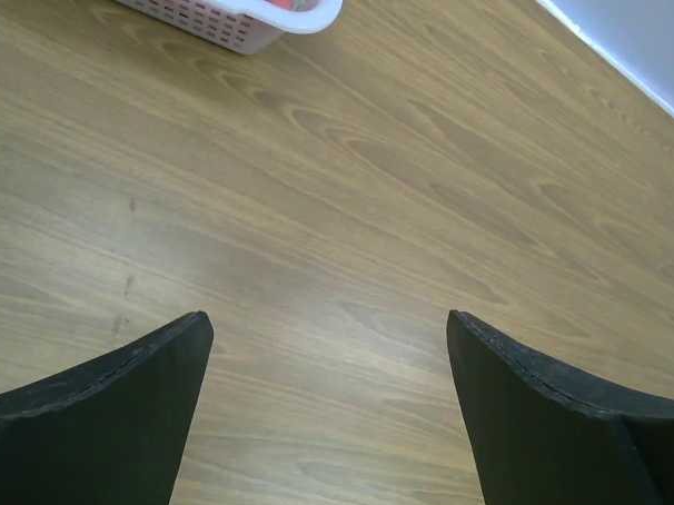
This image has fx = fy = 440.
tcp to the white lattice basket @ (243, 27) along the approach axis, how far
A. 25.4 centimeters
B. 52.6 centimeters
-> A. 25.4 centimeters
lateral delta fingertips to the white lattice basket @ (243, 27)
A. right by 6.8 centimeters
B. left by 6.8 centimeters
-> B. left by 6.8 centimeters
